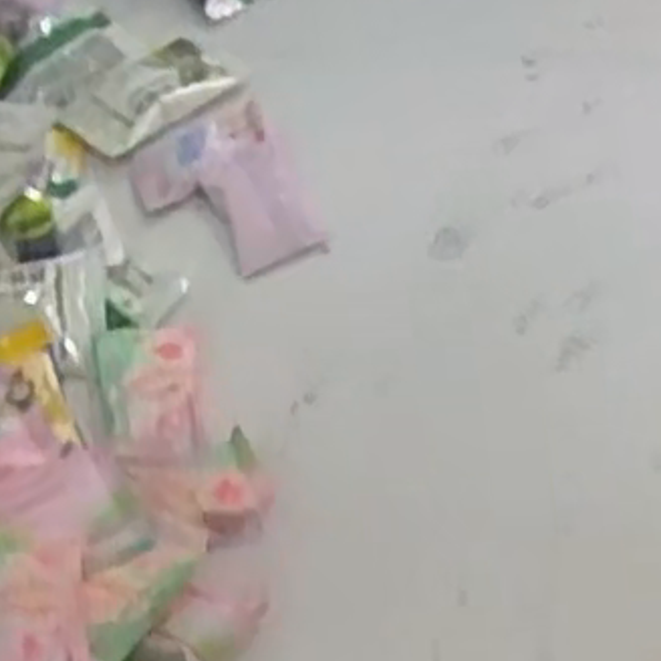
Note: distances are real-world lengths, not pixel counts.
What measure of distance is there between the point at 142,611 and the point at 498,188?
0.226 metres

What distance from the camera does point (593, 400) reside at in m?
0.421

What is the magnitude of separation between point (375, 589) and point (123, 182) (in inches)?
8.66

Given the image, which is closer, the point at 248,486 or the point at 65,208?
the point at 248,486

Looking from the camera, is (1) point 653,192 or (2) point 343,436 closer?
(2) point 343,436

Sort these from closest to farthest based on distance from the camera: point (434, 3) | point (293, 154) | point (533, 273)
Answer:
point (533, 273) < point (293, 154) < point (434, 3)

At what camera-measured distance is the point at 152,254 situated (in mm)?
492

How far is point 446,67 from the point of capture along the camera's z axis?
539 millimetres

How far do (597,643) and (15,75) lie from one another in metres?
0.352

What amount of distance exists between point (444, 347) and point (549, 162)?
0.097 meters

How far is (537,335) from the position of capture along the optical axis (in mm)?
448

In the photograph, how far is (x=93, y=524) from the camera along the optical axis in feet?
1.258

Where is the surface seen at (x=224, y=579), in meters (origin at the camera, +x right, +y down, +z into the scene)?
(-0.033, 0.078, 0.384)

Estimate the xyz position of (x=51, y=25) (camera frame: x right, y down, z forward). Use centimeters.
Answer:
(-12.2, -13.3, 57.9)

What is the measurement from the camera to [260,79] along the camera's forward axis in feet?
1.806

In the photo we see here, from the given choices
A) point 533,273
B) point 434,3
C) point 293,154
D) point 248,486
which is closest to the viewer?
point 248,486

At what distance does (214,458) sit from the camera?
1.371ft

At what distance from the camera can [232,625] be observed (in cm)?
37.3

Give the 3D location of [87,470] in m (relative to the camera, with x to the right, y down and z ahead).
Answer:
(-0.076, 0.045, 0.394)

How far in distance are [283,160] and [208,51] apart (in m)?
0.085

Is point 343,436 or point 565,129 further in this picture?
point 565,129

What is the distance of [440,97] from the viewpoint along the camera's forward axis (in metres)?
0.529

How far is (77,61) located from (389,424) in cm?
24.3
